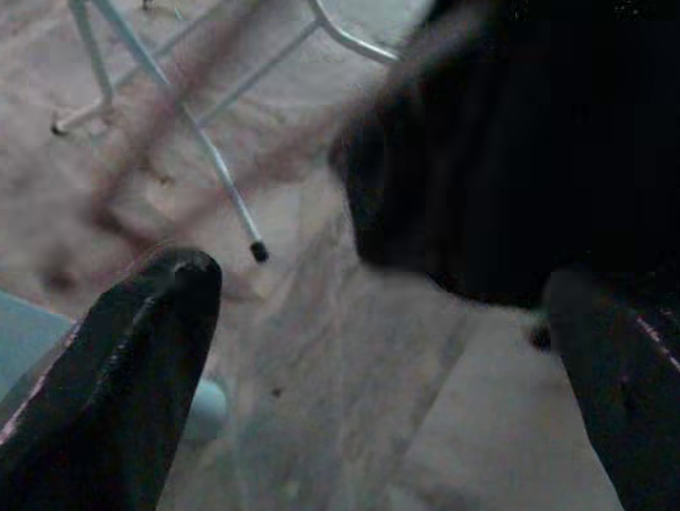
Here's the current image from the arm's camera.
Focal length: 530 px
1. Compute the norm of the vector from point <12, 111> to point <256, 443>.
(A) 95.6 centimetres
(B) 45.2 centimetres
A
2. Say which is more distant from the camera: point <407, 409> or point <12, 111>.
(A) point <407, 409>
(B) point <12, 111>
B
3. distance camera point <306, 226>
(A) 27.7 centimetres
(B) 15.0 centimetres
(C) 50.9 centimetres
(D) 93.5 centimetres
D
4. Am I right that point <208, 424> is closer to the camera than point <287, 126>, or not?
(A) No
(B) Yes
B
5. does point <256, 443> exceed 37 centimetres in distance from the camera
(A) Yes
(B) No
A
